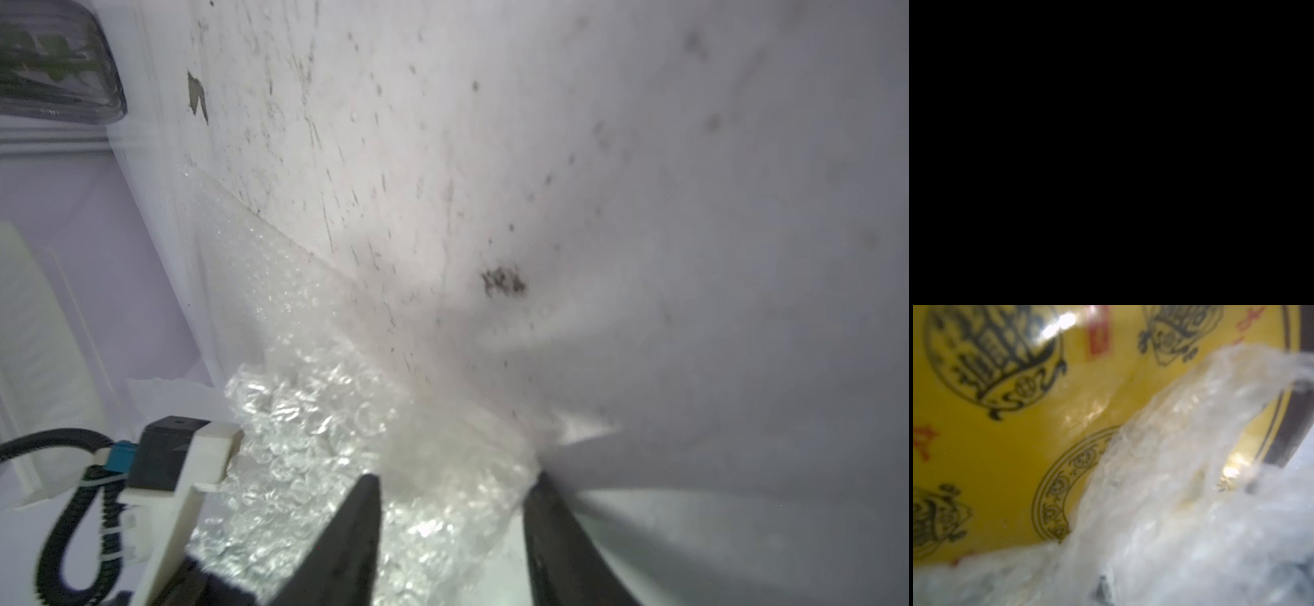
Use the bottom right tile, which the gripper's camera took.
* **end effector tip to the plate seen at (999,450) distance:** 6.5cm.
